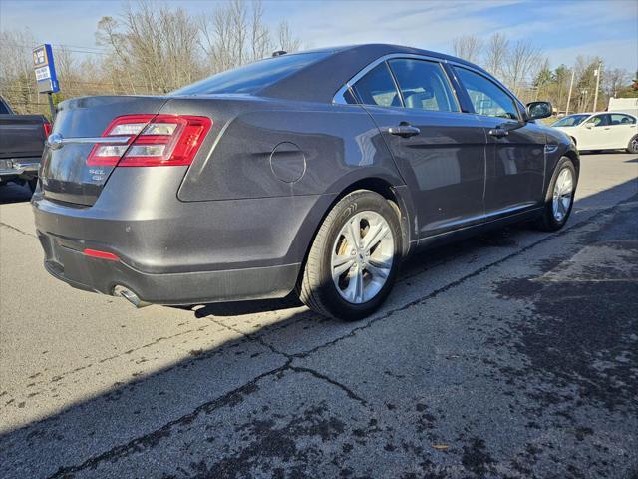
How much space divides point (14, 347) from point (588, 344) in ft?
10.5

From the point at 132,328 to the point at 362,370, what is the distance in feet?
4.88

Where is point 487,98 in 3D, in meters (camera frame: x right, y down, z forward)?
(1.47, -1.22, 4.00)

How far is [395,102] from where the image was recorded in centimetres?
301

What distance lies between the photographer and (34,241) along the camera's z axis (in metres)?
5.20

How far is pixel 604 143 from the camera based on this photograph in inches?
658

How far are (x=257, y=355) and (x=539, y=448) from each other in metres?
1.36

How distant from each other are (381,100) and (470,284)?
1.49 metres

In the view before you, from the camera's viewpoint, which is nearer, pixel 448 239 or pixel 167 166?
pixel 167 166

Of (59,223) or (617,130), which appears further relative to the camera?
(617,130)

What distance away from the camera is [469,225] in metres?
3.53

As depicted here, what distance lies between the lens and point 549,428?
1.79m

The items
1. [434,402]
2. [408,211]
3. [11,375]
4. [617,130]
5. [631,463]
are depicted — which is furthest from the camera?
[617,130]

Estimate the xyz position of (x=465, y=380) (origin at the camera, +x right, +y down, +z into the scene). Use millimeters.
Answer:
(672, 649, 2121)

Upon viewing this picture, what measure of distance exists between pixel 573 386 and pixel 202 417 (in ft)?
5.34

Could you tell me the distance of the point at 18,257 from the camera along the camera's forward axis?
4586mm

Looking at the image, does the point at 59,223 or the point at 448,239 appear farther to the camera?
the point at 448,239

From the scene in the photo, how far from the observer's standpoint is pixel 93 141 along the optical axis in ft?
7.18

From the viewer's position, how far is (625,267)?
12.1 ft

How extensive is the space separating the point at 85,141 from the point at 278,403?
1.55 metres

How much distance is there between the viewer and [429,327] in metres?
2.68

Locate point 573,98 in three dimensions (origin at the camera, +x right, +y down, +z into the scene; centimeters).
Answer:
(3542, -1962, 6412)

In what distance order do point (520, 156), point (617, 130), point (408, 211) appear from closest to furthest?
point (408, 211), point (520, 156), point (617, 130)
